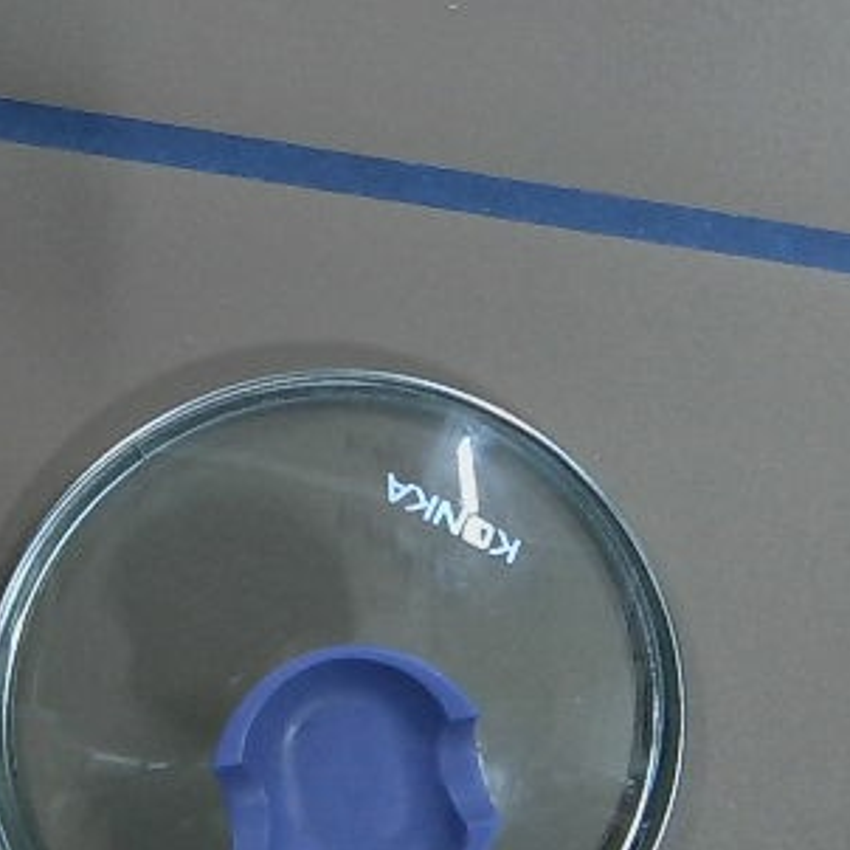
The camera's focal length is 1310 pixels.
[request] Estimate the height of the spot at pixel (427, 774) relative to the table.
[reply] 5.0 cm
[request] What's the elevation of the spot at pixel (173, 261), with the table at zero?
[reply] 0.0 cm
